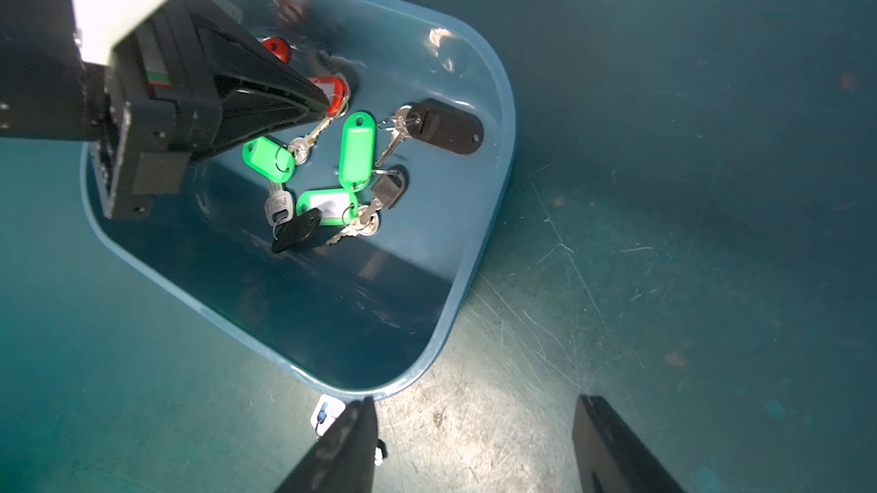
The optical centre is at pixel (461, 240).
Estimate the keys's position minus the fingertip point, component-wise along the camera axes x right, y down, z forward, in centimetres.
(-7.3, -9.9, 13.1)
